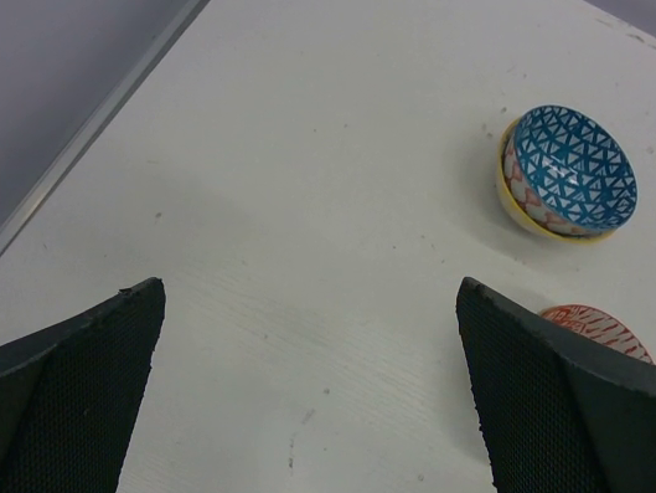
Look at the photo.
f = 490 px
> How far from the camera would you say the point at <78, 460> is, in centimetres? A rough figure will do. Reply in plain English.
The camera depth at the point at <78, 460> is 10 cm.
> From this vantage point, how far off is the point at <98, 364>, in centimetres? A rough figure will do. Reply in plain English.
The point at <98, 364> has a depth from the camera of 11 cm.
> How far away does the point at <435, 399> sit from the point where this was shot, in centimetres? A rough figure will do. Reply in plain English.
The camera depth at the point at <435, 399> is 38 cm.
> How far is the point at <466, 153> from me, looking through this camera, in centimetres? A rough figure will do. Reply in plain English.
In this image, the depth of the point at <466, 153> is roughly 45 cm.
